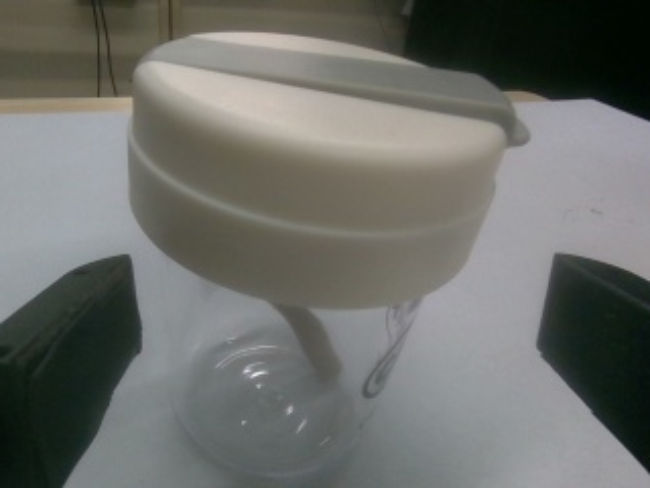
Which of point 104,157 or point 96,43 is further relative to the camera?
point 96,43

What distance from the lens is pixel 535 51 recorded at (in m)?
1.304

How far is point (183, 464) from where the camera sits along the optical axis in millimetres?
139

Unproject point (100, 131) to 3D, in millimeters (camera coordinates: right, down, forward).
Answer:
(-166, -83, 314)

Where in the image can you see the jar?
(311, 253)

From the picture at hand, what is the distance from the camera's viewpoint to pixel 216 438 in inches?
5.71

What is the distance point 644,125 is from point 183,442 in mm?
657

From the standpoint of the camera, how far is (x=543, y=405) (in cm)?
18.8

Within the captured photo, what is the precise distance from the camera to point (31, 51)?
3.681ft

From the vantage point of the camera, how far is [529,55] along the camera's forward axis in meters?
1.319

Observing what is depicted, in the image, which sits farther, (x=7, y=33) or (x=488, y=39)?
(x=488, y=39)

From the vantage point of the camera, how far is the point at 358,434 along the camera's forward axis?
6.35 inches

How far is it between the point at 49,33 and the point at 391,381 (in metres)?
1.363

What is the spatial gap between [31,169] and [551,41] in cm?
139.4

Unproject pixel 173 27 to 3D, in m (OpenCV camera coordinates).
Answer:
(-0.464, -0.661, 1.313)

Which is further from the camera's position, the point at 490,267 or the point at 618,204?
the point at 618,204

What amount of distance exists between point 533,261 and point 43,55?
1.351 meters

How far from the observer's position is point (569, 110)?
582 millimetres
